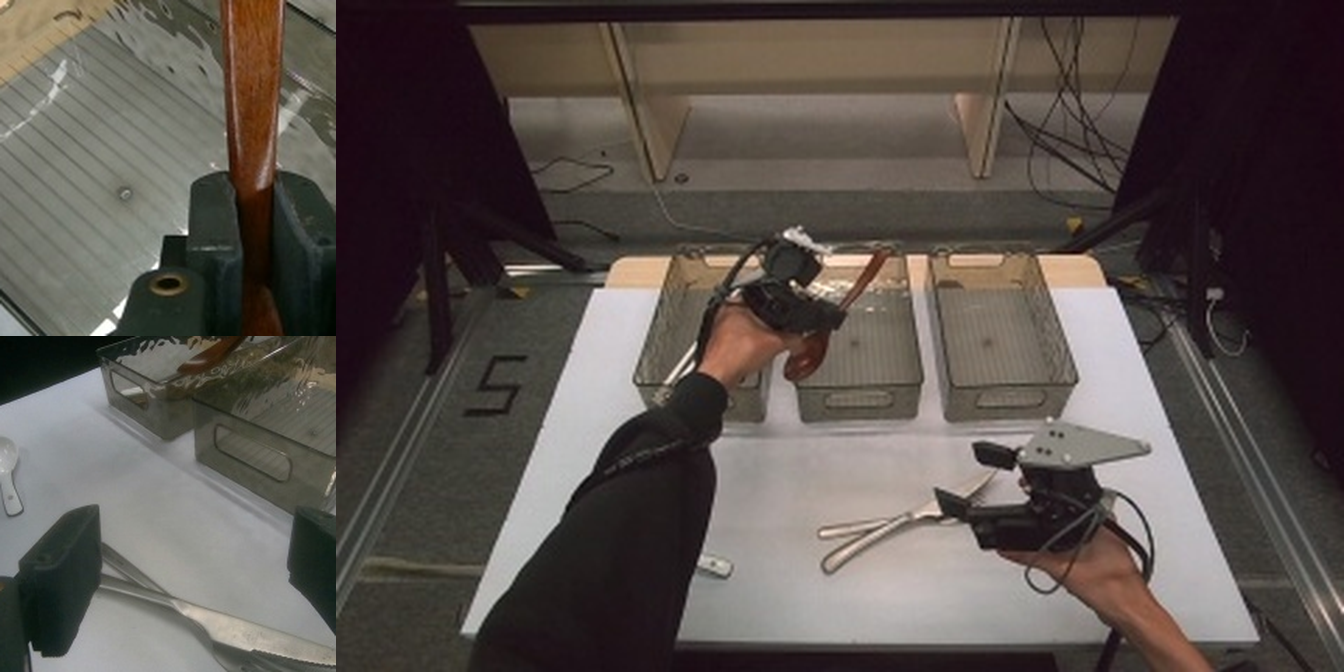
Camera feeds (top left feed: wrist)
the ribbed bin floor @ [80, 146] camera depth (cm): 28
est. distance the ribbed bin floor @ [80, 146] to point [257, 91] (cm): 20
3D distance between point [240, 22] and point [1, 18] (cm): 24
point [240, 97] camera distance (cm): 9
